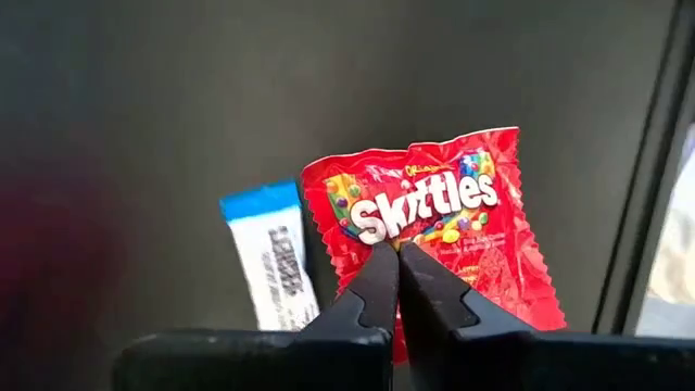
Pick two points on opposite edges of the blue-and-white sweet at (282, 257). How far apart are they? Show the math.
Physical span ≈ 2.7 cm
Endpoints: (242, 265), (304, 253)
Span in pixels = √((304 - 242)² + (265 - 253)²) = 63 px
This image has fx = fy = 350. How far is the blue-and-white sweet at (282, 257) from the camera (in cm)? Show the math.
Distance = focal length · physical span / span in pixels = 350 · 2.7 / 63 = 15.0 cm
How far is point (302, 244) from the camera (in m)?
0.160
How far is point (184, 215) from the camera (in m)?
0.166
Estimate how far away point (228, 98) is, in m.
0.162
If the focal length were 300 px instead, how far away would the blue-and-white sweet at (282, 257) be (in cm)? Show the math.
Distance = focal length · physical span / span in pixels = 300 · 2.7 / 63 = 12.9 cm
